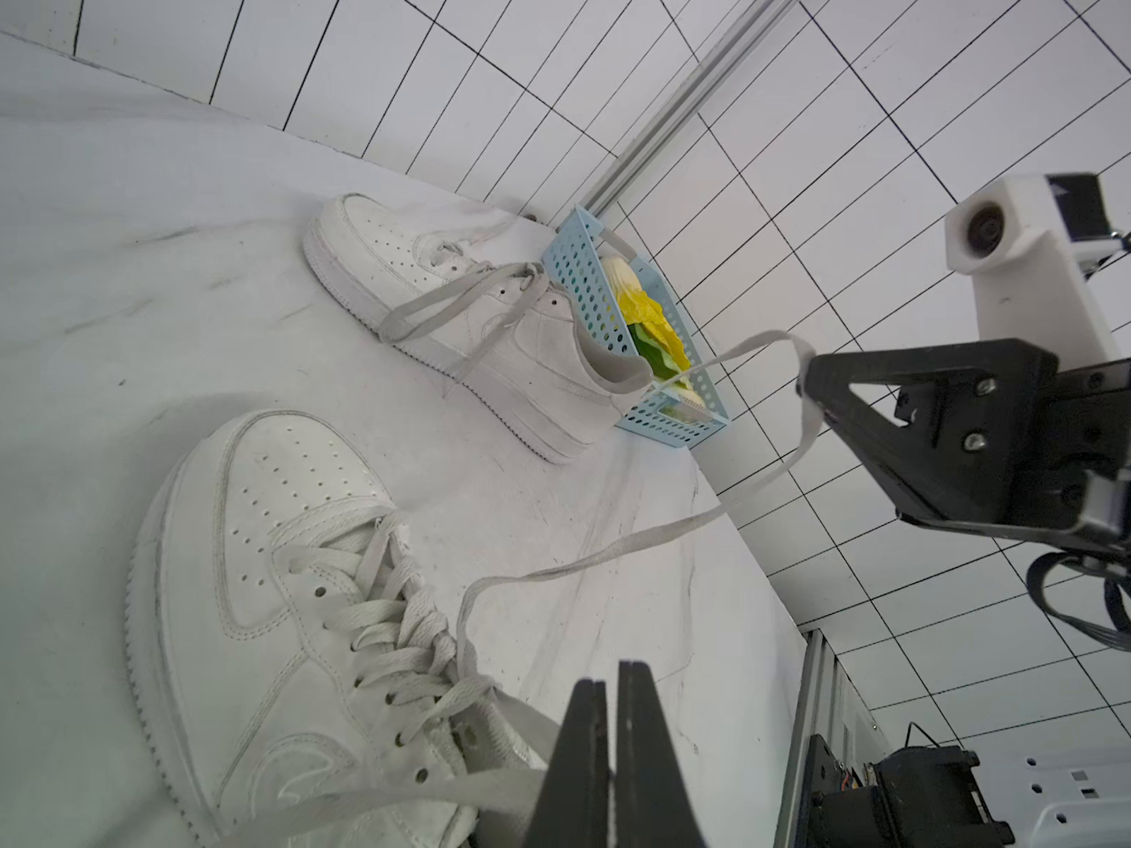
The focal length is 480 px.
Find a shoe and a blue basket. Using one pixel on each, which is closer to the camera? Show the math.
Shoe: at (507, 340), depth ≈ 36.1 cm
Blue basket: at (667, 419), depth ≈ 56.7 cm
Comparison: 36.1 < 56.7
Closer to the camera: shoe
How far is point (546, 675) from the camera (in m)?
0.322
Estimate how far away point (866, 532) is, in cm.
64.5
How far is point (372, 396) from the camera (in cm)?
33.1
